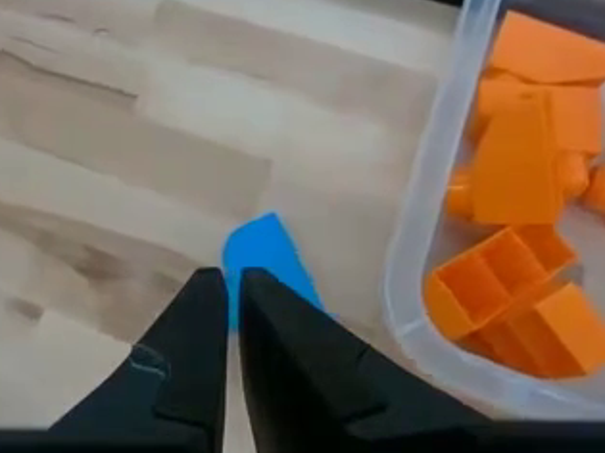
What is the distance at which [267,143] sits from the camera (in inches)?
15.16

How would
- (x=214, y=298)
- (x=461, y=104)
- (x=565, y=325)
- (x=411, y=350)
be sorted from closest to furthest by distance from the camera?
(x=214, y=298) → (x=411, y=350) → (x=461, y=104) → (x=565, y=325)

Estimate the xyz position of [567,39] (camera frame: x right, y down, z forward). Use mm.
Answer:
(145, -105, 376)

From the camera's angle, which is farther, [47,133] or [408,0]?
[408,0]

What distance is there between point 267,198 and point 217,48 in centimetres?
10.7

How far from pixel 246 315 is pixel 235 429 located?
265 millimetres

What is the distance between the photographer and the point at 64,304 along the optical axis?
349 millimetres

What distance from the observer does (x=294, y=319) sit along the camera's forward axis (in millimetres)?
86

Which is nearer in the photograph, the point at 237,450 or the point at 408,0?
the point at 237,450

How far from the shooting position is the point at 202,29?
1.322 ft

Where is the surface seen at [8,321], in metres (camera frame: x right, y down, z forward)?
(-0.170, 0.056, 0.344)

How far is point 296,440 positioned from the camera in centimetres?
7.5

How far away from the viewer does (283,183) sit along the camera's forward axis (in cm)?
37.9

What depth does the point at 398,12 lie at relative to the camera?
1.363ft

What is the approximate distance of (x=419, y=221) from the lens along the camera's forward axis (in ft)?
0.744

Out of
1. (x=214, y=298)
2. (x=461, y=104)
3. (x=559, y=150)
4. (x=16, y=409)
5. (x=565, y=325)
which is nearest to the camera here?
(x=214, y=298)

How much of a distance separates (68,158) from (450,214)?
0.228m

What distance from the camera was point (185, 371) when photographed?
0.223 feet

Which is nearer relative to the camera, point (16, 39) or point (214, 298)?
point (214, 298)

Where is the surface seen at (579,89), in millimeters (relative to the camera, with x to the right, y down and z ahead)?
(149, -76, 372)

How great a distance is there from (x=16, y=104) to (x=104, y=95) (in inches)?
2.33

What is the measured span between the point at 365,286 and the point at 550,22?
0.193 m

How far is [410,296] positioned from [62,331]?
0.707ft
